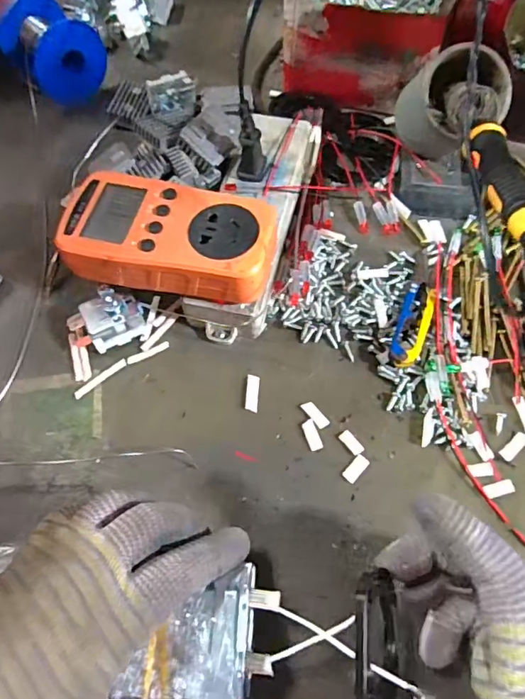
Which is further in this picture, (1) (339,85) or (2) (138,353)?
(1) (339,85)

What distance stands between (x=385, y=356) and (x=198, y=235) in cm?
14.4

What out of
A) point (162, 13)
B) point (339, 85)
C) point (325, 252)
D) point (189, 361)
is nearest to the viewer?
point (189, 361)

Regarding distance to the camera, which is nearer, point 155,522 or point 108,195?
point 155,522

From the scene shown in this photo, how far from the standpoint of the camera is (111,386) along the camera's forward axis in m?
0.316

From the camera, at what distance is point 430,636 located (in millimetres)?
237

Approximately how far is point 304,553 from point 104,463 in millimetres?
128

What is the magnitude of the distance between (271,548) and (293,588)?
0.023 meters

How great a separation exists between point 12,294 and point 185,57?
29.4 cm

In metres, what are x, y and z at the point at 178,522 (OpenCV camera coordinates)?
(-0.041, 0.084, 0.234)

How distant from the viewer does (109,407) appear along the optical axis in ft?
1.018

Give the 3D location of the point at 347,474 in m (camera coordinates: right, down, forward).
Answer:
(0.051, 0.075, 0.290)

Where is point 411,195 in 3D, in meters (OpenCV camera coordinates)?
(0.117, -0.121, 0.379)

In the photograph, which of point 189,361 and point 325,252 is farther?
point 325,252

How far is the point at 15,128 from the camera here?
16.43 inches

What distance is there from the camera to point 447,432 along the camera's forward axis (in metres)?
0.300

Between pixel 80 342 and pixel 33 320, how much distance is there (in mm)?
41

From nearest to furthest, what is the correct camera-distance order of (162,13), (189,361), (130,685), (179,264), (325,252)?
(130,685) < (179,264) < (189,361) < (325,252) < (162,13)

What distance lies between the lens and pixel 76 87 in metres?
0.414

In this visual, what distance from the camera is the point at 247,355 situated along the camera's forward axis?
324 millimetres

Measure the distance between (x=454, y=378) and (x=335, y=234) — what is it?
5.39 inches

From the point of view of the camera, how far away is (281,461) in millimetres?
293

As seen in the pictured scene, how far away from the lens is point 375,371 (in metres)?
0.320
